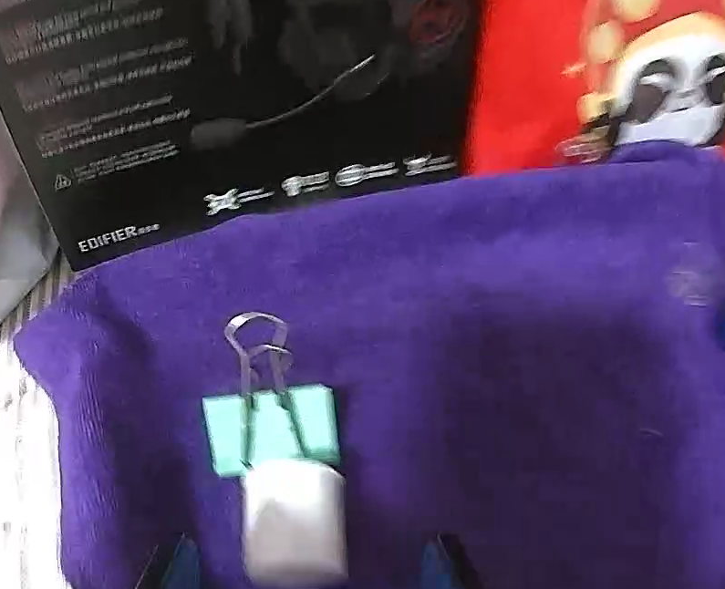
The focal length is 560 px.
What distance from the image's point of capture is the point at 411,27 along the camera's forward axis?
0.738 feet

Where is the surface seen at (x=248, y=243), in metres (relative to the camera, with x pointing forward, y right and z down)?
(0.217, -0.044, -0.021)

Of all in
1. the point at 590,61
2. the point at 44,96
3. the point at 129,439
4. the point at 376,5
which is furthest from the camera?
the point at 590,61

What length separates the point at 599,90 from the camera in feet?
0.818

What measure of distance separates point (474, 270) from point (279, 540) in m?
0.148

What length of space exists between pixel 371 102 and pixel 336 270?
0.270ft

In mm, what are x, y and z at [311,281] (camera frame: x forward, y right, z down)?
(226, -21, -5)

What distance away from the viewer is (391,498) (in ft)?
0.579

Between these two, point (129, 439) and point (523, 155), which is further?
point (523, 155)

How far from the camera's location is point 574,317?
0.231 meters

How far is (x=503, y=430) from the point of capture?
0.638 feet

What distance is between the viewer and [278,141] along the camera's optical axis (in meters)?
0.246

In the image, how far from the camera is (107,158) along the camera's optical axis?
219 millimetres

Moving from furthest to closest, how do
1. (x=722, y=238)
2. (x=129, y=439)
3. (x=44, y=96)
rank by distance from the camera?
(x=722, y=238)
(x=44, y=96)
(x=129, y=439)

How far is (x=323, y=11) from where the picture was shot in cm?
20.8

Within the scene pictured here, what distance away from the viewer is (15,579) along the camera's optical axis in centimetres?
15.4

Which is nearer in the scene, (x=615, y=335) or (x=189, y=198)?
(x=615, y=335)

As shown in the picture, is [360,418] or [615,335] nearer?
[360,418]

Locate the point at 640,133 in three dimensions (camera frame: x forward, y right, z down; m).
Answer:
(0.271, 0.151, -0.093)

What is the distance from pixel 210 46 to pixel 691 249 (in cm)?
25.2

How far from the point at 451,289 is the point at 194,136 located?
0.422ft

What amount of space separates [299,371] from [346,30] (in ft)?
0.469

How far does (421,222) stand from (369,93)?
2.57 inches
